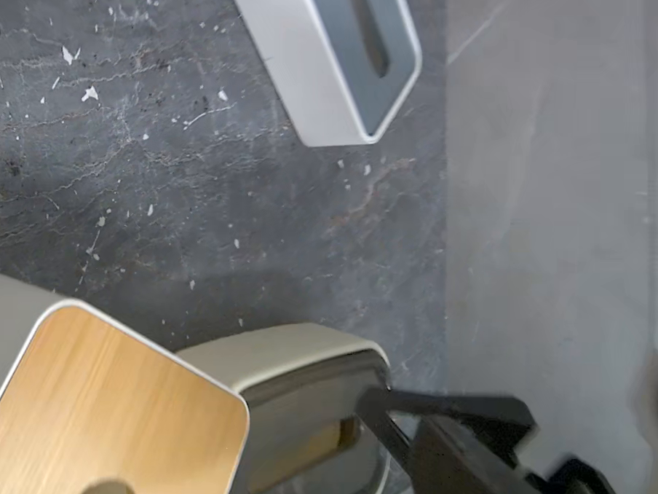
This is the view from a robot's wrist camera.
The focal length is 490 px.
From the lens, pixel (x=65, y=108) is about 244 millimeters away.
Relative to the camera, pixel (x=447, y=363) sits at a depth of 697 millimeters.
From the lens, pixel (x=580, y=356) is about 689 millimeters away.
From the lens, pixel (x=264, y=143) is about 389 millimeters away.
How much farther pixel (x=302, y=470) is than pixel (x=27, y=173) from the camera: 116 millimeters.
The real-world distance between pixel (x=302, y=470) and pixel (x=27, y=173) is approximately 247 millimeters.
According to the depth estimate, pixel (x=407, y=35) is 448 millimeters from the camera.
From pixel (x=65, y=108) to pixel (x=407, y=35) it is 311 millimeters.
